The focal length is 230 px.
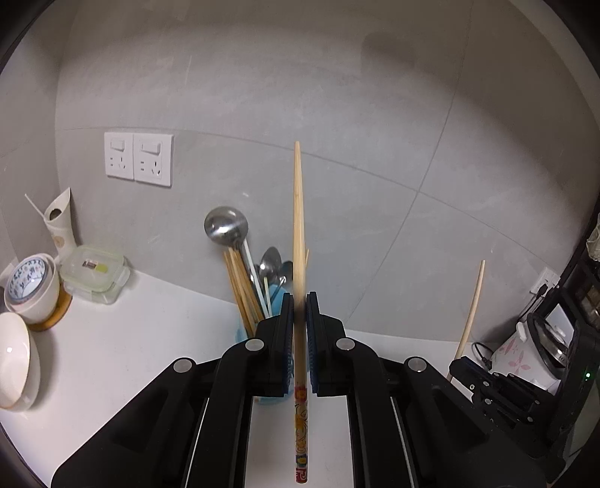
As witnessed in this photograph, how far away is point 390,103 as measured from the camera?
9.63 inches

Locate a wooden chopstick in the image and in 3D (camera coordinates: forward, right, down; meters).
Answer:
[298, 233], at (0.146, 0.001, -0.008)

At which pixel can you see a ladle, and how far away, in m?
(226,226), 0.306 m

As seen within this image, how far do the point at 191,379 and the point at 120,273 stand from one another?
0.46m

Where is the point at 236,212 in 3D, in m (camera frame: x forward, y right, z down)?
(0.321, -0.087, -0.048)

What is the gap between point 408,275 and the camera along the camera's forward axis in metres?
0.40

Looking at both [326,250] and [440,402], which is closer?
[440,402]

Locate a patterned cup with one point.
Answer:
(32, 287)

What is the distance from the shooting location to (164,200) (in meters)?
0.35

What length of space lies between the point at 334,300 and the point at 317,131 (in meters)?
0.31

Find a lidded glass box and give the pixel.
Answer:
(96, 272)

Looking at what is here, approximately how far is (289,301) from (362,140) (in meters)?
0.25

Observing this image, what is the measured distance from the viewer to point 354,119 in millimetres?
264

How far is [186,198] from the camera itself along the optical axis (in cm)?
34.8

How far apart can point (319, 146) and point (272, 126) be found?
0.224 ft

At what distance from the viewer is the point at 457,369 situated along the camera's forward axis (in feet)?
0.53

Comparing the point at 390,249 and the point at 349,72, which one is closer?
the point at 349,72

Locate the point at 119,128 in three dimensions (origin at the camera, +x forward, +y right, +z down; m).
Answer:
(0.277, -0.316, -0.209)

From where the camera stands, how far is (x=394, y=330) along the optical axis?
0.49m

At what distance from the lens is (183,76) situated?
237 millimetres

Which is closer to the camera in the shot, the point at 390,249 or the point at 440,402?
the point at 440,402
